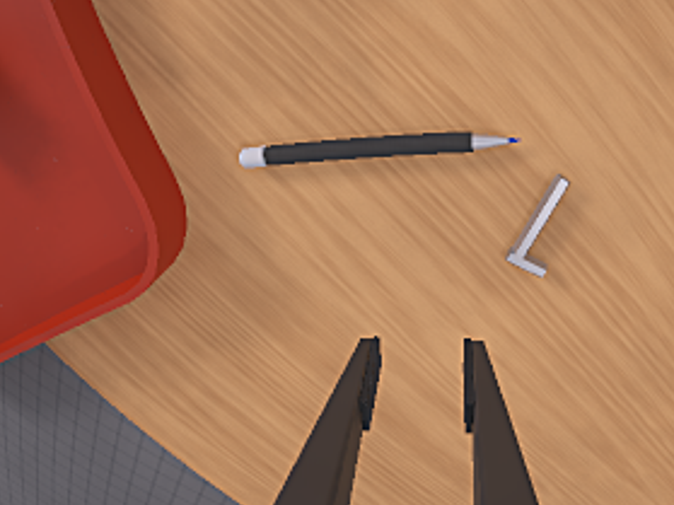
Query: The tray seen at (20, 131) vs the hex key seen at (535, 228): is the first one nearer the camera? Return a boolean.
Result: false
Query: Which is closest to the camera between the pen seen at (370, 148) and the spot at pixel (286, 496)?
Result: spot at pixel (286, 496)
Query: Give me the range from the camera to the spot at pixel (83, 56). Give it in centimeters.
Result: 19.4
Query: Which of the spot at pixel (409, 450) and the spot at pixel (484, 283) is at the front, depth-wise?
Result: spot at pixel (484, 283)
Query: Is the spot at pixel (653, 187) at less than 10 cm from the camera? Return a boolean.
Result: false
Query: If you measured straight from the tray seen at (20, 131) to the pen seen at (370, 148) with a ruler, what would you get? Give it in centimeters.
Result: 17.9
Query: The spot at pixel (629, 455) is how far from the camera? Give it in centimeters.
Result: 24.6
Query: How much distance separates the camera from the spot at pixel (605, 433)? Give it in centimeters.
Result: 24.3
